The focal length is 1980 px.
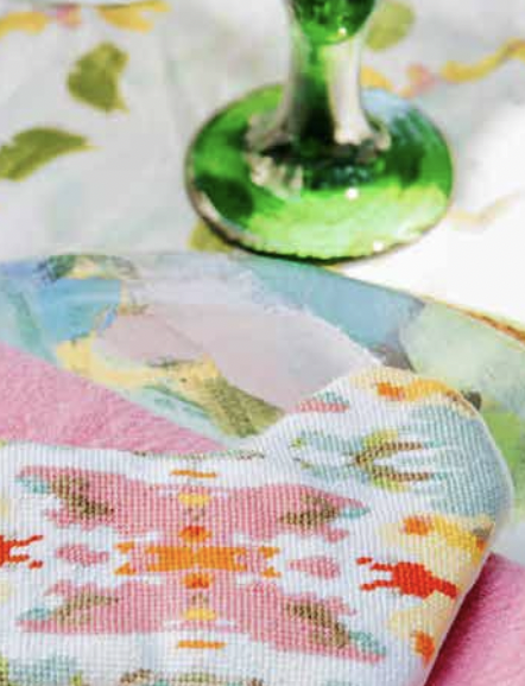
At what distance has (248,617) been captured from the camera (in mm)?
481

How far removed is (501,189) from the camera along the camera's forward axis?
75cm

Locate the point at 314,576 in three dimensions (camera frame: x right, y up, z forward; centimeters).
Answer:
(1, -6, 49)

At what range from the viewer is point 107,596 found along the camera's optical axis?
0.49m

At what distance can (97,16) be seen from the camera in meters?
0.81

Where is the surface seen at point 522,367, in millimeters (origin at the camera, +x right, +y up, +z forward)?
(78, -7, 606)

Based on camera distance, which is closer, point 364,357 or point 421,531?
point 421,531

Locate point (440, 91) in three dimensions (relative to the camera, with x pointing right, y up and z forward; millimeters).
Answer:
(70, 99, 786)

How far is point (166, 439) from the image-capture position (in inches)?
21.8

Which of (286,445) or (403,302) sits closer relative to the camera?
(286,445)

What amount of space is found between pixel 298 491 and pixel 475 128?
0.30 metres

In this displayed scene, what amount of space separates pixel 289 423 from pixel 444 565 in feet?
0.21

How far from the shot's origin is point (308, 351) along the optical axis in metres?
0.61

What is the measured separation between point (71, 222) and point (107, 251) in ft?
0.34

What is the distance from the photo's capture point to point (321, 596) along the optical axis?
49 cm

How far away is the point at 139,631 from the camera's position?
478mm

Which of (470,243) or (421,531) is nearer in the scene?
(421,531)

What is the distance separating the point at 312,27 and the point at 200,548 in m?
0.25

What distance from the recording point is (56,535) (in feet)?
1.64

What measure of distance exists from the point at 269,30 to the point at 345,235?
0.41 feet

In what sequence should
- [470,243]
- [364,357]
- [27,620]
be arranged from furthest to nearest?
[470,243] > [364,357] > [27,620]

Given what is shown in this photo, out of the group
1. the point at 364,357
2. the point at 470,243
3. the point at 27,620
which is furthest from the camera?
the point at 470,243

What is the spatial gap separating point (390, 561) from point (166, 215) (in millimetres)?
273
